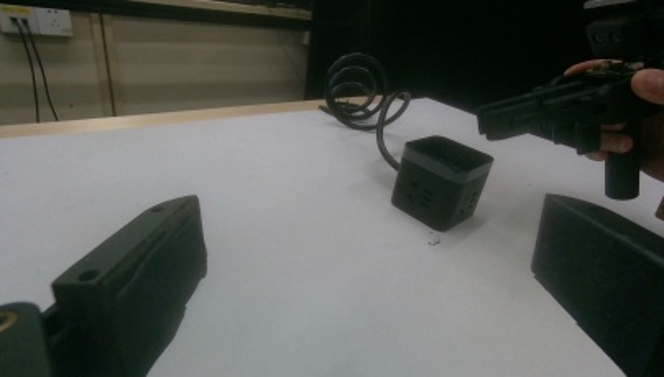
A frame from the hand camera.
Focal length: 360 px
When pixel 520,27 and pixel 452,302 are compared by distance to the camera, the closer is pixel 452,302.
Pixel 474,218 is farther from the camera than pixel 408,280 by 3.4 in.
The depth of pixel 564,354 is 7.8 in.
